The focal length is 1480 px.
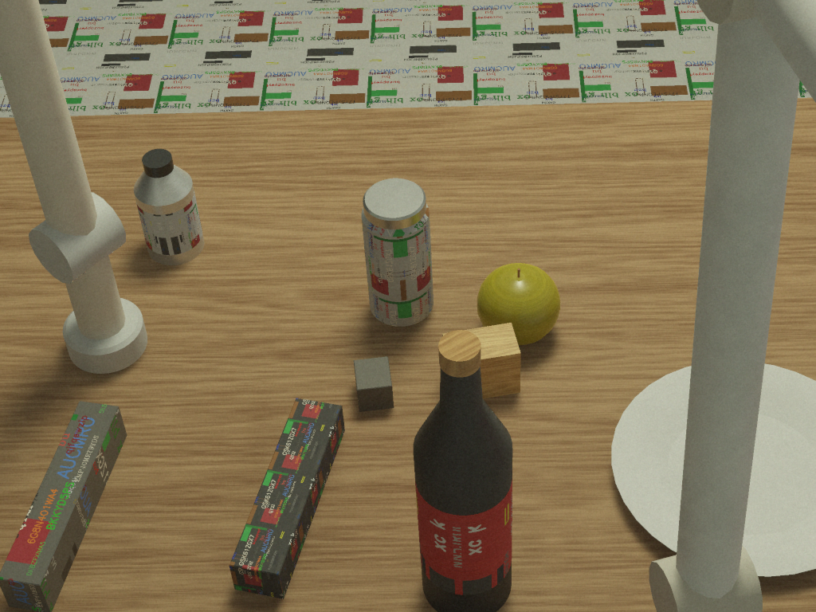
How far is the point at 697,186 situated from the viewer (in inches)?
62.76

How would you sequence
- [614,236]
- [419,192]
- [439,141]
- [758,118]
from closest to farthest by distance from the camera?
[758,118], [419,192], [614,236], [439,141]

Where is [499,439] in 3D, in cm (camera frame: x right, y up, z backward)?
(6.8, -10.0, -110.5)

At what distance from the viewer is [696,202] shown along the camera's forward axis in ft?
5.18

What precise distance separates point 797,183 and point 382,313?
48.3 cm

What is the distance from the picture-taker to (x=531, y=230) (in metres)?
1.56

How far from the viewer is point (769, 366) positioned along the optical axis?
139.1 cm

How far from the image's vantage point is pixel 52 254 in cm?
134.0

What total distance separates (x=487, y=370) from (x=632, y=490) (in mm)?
176

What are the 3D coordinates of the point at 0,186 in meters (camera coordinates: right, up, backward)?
(-0.454, 0.133, -1.647)

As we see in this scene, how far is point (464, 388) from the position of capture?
1.06 m

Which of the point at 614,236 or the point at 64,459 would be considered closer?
the point at 64,459

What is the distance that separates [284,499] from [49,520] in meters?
0.20

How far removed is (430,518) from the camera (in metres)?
1.15

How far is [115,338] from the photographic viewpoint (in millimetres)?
1431

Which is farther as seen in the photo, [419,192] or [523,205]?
[523,205]

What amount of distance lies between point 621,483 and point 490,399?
0.16 metres
